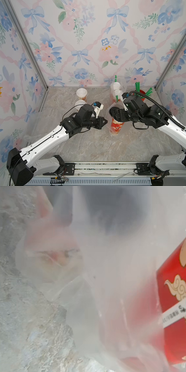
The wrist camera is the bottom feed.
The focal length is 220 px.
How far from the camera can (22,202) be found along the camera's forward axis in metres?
0.347

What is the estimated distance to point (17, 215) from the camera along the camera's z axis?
341 mm

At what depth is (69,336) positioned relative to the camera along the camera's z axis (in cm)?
32.9

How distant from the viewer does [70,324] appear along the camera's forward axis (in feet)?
1.046

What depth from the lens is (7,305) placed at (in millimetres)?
316

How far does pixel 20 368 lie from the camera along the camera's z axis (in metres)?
0.306

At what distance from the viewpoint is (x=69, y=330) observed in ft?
1.083

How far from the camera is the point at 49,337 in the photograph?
322 millimetres
